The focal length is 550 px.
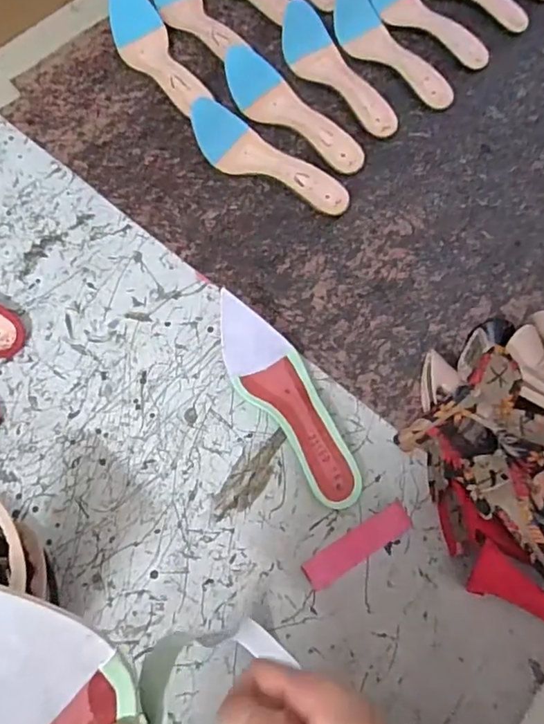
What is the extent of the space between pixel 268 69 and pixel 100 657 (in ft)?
2.402

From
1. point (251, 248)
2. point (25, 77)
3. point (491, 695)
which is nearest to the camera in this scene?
point (491, 695)

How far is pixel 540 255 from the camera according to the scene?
685 mm

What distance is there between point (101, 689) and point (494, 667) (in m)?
0.402

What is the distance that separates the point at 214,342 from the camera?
615 mm

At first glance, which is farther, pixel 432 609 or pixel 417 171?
pixel 417 171

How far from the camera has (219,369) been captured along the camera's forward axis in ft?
1.974

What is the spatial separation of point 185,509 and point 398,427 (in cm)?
23.8

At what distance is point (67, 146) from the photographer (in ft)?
2.323

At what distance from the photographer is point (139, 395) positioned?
586 mm

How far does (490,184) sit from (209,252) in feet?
1.248

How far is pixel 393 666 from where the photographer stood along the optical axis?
0.503 meters

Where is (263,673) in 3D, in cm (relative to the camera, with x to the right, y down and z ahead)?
(-0.5, 15.8, 27.8)

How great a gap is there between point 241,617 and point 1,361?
36.9cm

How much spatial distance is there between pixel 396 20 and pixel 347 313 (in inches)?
19.67

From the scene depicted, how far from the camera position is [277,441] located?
1.884ft

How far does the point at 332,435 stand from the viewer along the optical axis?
1.855ft

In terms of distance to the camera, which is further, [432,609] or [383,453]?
[383,453]

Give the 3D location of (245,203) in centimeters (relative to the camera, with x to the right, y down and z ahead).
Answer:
(-3.4, -20.1, 69.2)

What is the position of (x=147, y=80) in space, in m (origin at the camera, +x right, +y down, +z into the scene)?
(-0.175, -0.395, 0.761)

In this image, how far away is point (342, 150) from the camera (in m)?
0.720

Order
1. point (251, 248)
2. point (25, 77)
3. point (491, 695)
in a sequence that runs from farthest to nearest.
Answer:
point (25, 77) > point (251, 248) > point (491, 695)

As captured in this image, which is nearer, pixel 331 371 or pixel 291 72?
pixel 331 371
